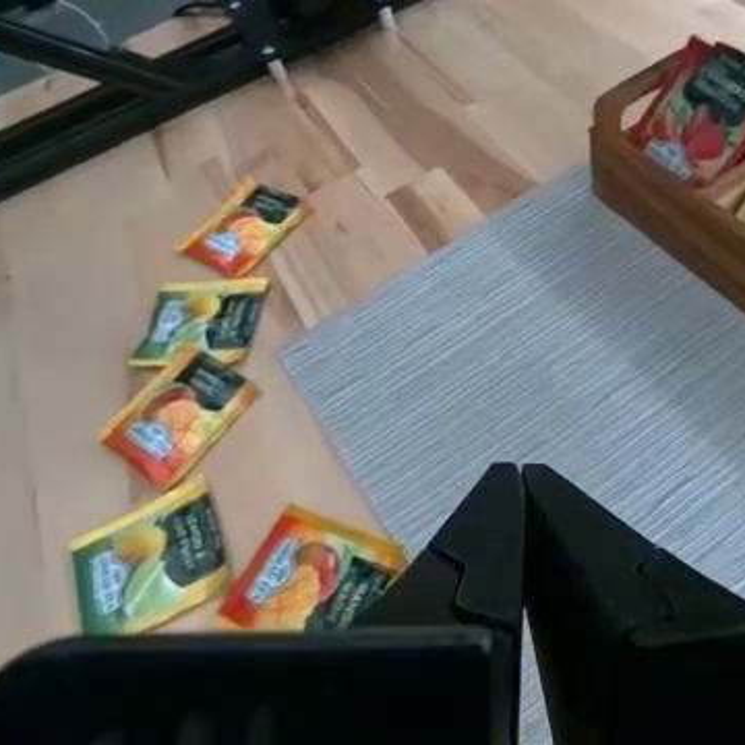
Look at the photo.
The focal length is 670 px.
[request] How far should the jaws open to grab the yellow-green packet at <147, 561>?
[reply] Around 0.076 m
[request] What's the length of the vector from the orange packet at <261, 210> to the red mango packet at <712, 121>?
[reply] Around 0.300 m
